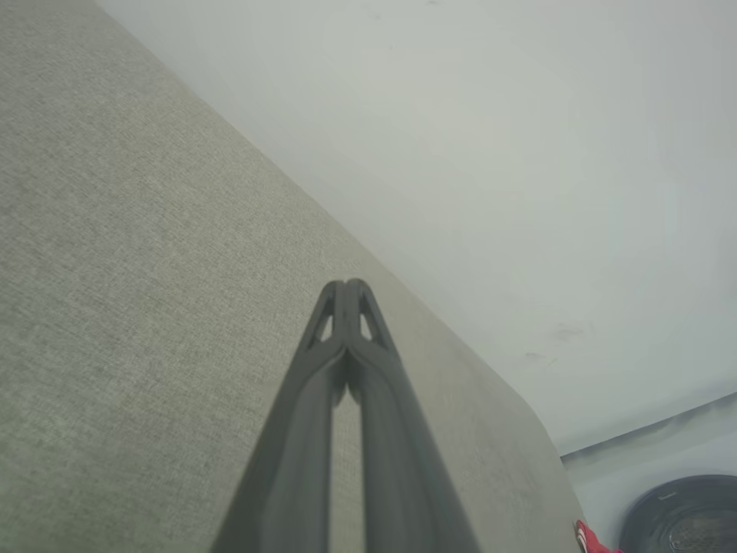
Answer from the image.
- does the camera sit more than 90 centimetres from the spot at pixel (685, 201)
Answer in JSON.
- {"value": false}
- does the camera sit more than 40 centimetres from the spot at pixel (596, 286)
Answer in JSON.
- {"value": true}
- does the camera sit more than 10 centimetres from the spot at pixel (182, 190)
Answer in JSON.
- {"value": true}
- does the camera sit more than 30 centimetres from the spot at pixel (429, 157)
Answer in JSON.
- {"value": true}
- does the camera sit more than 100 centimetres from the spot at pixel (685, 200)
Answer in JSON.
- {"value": false}
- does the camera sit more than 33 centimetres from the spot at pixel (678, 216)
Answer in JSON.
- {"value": true}
